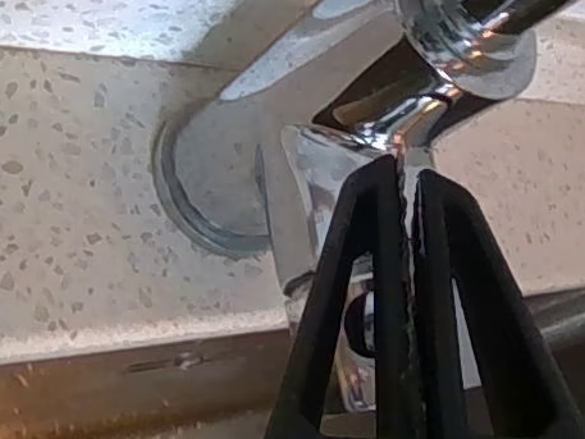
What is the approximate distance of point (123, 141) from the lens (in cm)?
25.2

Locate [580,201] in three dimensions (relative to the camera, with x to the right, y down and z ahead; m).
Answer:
(0.134, -0.009, 0.383)

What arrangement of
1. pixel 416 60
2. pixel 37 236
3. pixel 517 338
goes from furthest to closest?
1. pixel 37 236
2. pixel 416 60
3. pixel 517 338

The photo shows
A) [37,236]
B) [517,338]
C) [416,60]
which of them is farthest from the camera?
[37,236]

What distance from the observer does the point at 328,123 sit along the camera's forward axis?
20.5 centimetres

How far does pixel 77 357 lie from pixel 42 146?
6.0 centimetres

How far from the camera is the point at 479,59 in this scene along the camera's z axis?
7.02 inches

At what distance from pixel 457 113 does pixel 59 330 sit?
117mm

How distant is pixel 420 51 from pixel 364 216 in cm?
7.1

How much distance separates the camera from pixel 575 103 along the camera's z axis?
39.8 centimetres

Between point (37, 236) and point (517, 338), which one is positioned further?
point (37, 236)

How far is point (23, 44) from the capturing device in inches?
9.46

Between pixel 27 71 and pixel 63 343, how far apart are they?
7.9 centimetres

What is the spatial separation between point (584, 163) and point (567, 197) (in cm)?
2.6

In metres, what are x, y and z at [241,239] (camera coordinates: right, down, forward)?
(-0.015, 0.006, 0.257)

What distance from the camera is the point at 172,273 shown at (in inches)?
9.75

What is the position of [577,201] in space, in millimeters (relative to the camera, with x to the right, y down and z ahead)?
(132, -9, 381)

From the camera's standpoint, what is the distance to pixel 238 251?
0.256 m

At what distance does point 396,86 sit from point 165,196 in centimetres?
9.1

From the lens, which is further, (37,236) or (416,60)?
(37,236)

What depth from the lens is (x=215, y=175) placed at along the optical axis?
0.242 meters

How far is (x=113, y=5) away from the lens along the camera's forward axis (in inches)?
9.10
